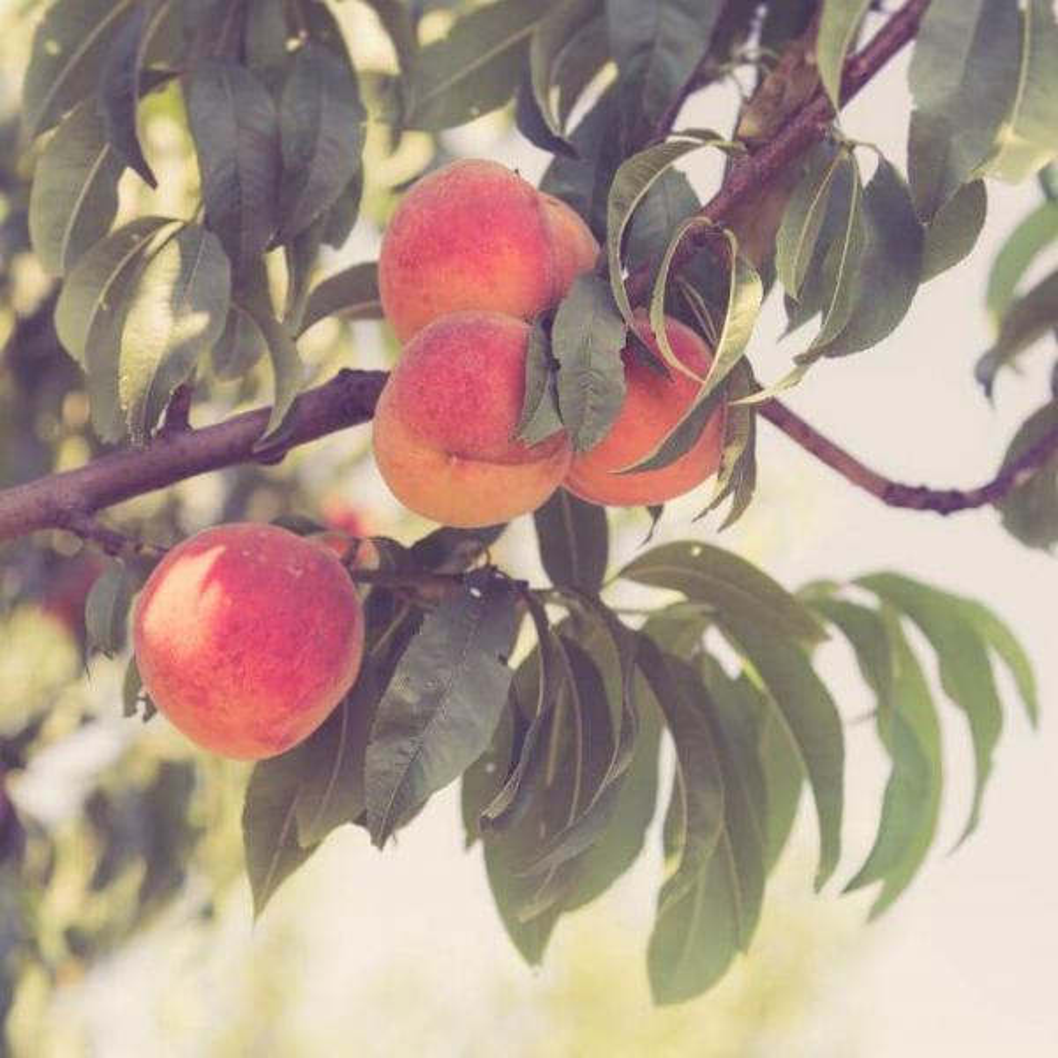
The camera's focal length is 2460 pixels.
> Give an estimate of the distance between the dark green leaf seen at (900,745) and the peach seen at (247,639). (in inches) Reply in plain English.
That's roughly 9.5in.
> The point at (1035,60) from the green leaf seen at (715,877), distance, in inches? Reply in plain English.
Somewhere around 12.0in.
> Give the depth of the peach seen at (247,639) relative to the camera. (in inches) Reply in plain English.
It's 28.1in away.
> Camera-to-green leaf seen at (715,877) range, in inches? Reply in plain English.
32.0in.
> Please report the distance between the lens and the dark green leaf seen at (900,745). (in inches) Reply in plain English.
Its depth is about 32.7in.
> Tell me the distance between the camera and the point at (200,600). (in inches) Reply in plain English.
It's 28.1in away.
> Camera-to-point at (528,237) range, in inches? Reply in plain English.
Its depth is about 27.9in.
